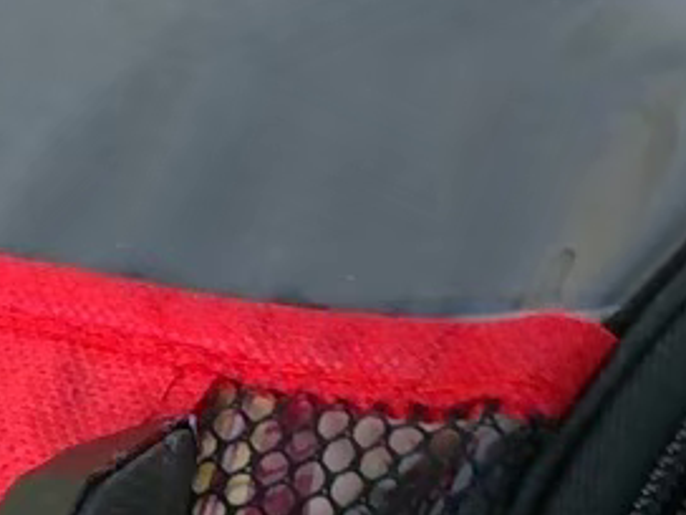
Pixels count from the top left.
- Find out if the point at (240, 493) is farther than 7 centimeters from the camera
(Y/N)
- Y
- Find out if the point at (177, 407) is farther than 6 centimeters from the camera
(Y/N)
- Y
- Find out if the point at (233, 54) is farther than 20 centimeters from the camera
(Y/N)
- N
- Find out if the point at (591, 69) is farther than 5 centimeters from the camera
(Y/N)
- Y
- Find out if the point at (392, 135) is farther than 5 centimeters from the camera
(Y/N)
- Y
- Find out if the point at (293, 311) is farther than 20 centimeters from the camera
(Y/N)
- N
